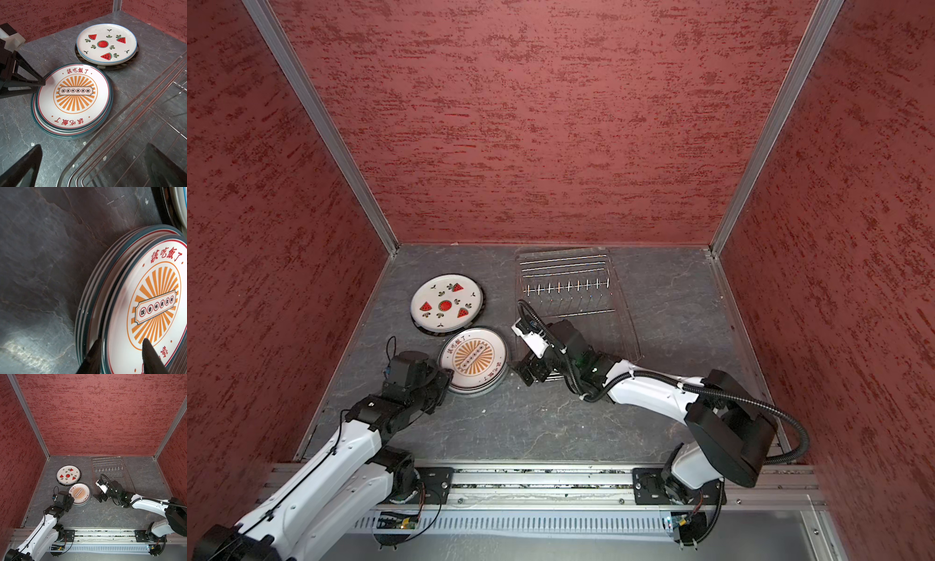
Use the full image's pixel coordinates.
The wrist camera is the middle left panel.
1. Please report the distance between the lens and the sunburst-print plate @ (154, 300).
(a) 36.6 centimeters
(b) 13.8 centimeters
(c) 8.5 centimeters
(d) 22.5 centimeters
b
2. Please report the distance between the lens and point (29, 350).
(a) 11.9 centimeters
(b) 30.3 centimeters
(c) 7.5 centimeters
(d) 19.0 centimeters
a
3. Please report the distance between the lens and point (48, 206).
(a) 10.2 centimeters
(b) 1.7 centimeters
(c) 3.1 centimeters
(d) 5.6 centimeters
a
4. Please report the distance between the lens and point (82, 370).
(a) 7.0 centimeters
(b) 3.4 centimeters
a
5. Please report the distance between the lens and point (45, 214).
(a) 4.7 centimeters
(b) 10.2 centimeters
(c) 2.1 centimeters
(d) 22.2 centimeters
b
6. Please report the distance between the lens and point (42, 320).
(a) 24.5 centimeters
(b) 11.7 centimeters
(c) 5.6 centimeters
b
